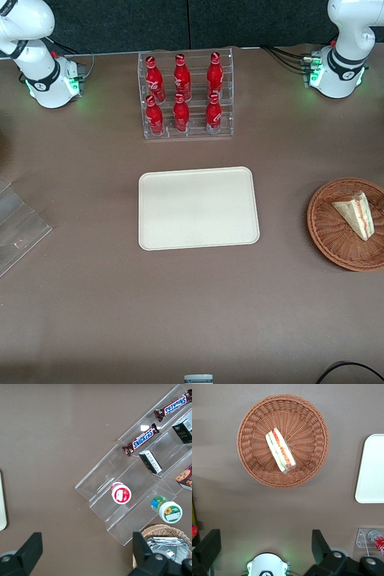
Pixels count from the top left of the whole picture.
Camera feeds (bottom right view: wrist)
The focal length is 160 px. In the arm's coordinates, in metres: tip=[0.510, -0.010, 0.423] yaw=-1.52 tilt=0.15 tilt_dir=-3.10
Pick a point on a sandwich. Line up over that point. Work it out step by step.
Sandwich: pixel (281, 450)
Spot straight below the gripper: (275, 461)
Offset right in the image ≈ 0.020 m
Offset up in the image ≈ 0.047 m
Image right, in the arm's axes = (cos(yaw), sin(yaw)) = (cos(-1.52), sin(-1.52)) = (0.051, -0.999)
Image up, in the arm's axes = (-sin(yaw), cos(yaw)) = (0.999, 0.051)
Move = offset right · image right + offset up · image up = 0.020 · (0.051, -0.999) + 0.047 · (0.999, 0.051) = (0.048, -0.018) m
Goal = tip + move = (0.510, -0.010) + (0.048, -0.018) = (0.558, -0.028) m
Distance to move = √(0.048² + (-0.018)²) = 0.051 m
Lined up before moving (within 0.02 m)? 0.051 ≥ 0.02, so no
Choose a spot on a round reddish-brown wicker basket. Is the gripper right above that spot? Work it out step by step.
Round reddish-brown wicker basket: pixel (250, 456)
Spot straight below the gripper: (275, 461)
Offset right in the image ≈ -0.083 m
Offset up in the image ≈ 0.021 m
Image right, in the arm's axes = (cos(yaw), sin(yaw)) = (cos(-1.52), sin(-1.52)) = (0.051, -0.999)
Image up, in the arm's axes = (-sin(yaw), cos(yaw)) = (0.999, 0.051)
Move = offset right · image right + offset up · image up = -0.083 · (0.051, -0.999) + 0.021 · (0.999, 0.051) = (0.017, 0.084) m
Goal = tip + move = (0.510, -0.010) + (0.017, 0.084) = (0.527, 0.074) m
Distance to move = √(0.017² + 0.084²) = 0.086 m
Lined up (within 0.02 m)? 0.086 ≥ 0.02, so no
